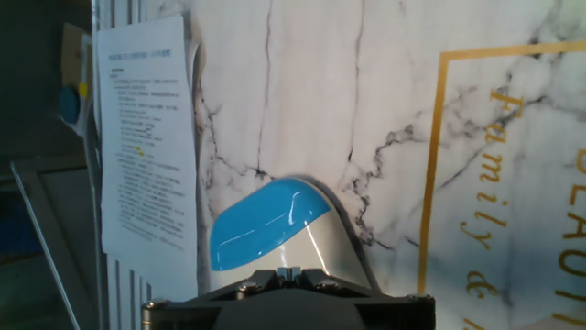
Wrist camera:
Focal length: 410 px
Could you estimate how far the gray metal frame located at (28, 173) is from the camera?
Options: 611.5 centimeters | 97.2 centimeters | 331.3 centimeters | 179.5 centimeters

97.2 centimeters

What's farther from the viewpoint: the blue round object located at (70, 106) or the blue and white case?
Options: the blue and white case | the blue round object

the blue round object

